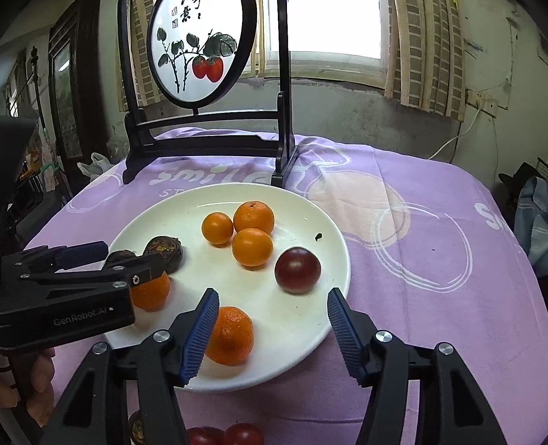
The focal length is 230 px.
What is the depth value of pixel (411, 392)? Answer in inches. 4.5
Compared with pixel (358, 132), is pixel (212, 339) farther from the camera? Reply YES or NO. NO
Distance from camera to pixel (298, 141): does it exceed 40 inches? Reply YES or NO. NO
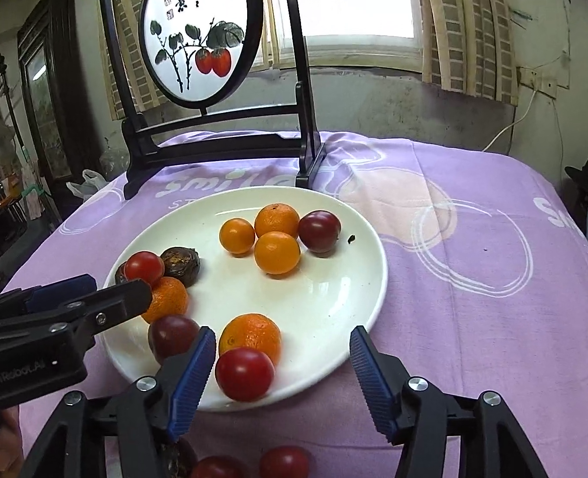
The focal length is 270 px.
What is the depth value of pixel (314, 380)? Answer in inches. 5.2
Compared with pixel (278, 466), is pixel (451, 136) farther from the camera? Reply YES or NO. YES
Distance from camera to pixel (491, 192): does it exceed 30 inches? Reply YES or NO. NO
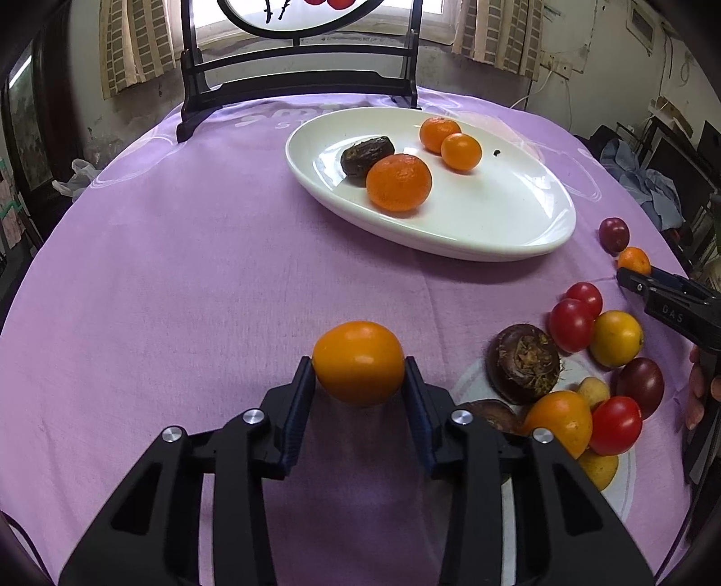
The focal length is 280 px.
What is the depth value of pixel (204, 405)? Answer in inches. 4.3
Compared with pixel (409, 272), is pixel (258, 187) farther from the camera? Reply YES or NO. YES
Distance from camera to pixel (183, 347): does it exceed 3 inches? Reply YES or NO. YES
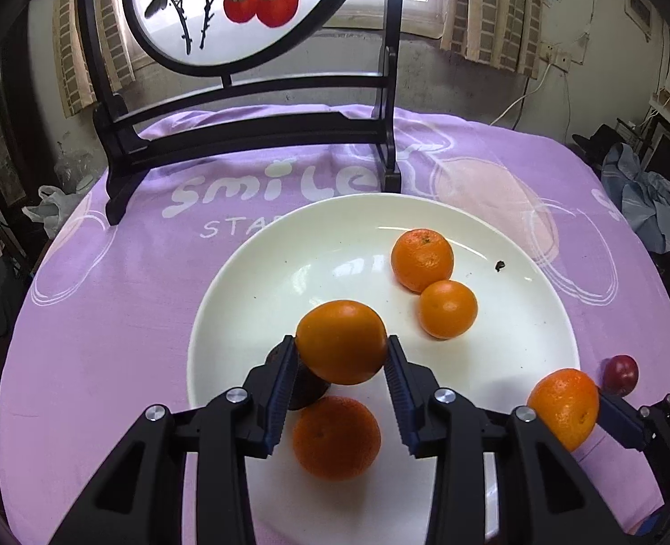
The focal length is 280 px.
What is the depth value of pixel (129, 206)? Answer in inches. 11.0
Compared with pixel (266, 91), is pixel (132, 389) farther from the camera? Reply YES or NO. NO
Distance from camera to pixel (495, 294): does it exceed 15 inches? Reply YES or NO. NO
